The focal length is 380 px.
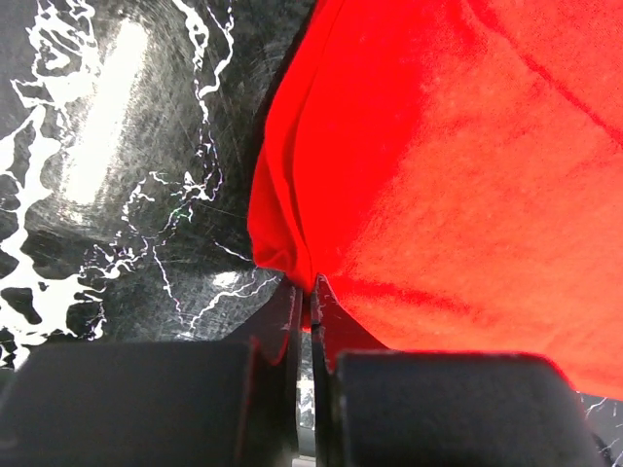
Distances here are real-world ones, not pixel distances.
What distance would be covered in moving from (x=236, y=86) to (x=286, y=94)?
0.056ft

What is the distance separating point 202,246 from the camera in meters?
0.146

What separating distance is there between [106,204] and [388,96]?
10.7 cm

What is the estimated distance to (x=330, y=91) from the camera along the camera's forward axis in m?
0.131

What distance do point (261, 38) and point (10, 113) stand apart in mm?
81

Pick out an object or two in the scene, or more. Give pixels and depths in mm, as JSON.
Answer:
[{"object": "red hem", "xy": [292, 243], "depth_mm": 146}]

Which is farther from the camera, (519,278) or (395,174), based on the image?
(519,278)

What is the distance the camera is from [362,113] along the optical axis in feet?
0.448

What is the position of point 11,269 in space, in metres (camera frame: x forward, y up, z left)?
(0.134, -0.011, 0.108)

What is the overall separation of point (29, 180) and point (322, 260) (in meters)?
0.106

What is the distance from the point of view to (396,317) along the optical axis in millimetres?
174

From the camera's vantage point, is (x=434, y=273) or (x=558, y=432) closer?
(x=558, y=432)

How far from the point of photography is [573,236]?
0.588 ft

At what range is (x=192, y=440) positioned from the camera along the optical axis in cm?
3.9

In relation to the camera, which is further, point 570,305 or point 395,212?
point 570,305

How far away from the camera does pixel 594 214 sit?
0.177 metres

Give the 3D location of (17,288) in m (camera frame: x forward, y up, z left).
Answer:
(0.137, -0.019, 0.108)

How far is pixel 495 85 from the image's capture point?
14.2 cm
